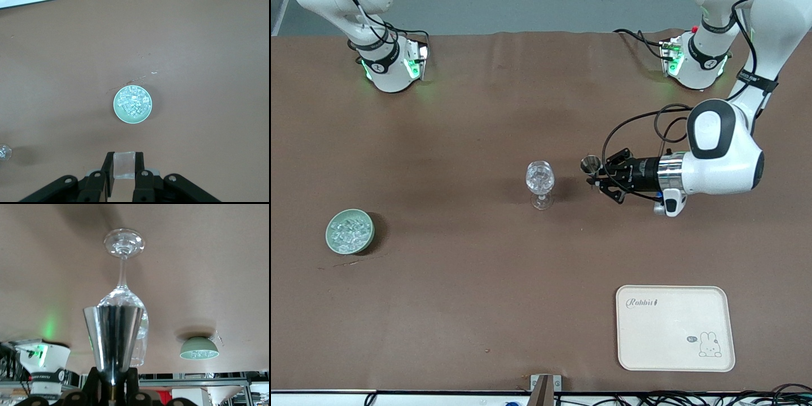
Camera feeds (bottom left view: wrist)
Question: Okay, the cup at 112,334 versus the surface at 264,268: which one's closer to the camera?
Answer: Pretty sure it's the cup at 112,334.

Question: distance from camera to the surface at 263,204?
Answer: That's 30 cm.

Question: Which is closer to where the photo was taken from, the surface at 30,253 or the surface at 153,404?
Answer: Going with the surface at 153,404.

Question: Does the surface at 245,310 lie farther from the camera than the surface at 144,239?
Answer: Yes.

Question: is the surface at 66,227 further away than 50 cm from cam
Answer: No.

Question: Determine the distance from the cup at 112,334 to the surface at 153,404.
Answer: About 5 cm.

